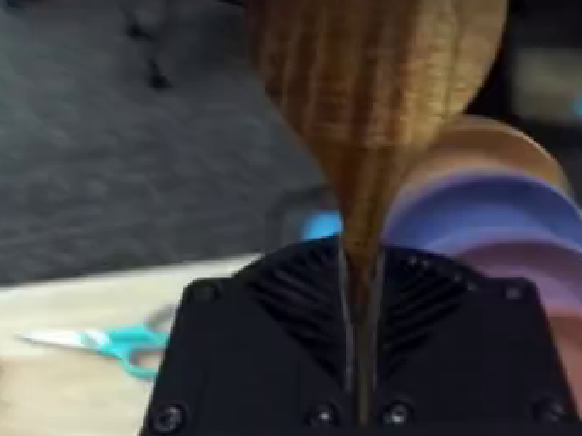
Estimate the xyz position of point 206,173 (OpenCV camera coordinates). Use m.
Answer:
(-0.282, -0.151, 2.133)

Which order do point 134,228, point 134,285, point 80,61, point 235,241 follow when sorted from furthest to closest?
point 80,61, point 134,228, point 235,241, point 134,285

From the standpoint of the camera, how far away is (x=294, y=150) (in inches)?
82.53

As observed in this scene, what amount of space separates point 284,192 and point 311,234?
142.8 cm

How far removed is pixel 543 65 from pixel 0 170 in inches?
78.30

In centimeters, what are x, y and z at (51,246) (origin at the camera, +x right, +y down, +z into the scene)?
(-76.6, 9.1, 210.0)

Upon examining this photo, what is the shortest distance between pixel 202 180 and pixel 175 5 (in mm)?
1236

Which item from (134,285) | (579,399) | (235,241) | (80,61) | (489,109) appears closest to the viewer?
(579,399)

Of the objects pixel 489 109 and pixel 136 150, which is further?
pixel 136 150

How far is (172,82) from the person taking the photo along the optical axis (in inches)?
100.42

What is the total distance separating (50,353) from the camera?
655mm

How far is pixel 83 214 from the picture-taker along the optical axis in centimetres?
216.7

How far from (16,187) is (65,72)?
0.698 m

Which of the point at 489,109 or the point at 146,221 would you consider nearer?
the point at 489,109

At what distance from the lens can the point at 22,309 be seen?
2.310ft

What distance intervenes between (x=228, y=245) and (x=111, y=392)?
129.7cm

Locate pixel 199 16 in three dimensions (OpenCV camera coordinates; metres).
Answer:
(-0.412, -0.920, 2.842)

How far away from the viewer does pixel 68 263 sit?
202.5cm

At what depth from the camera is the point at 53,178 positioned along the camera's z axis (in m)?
2.335

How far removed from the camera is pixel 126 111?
8.188 feet

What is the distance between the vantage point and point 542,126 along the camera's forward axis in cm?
176.8

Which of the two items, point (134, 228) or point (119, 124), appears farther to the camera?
point (119, 124)

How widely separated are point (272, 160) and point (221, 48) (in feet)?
2.538
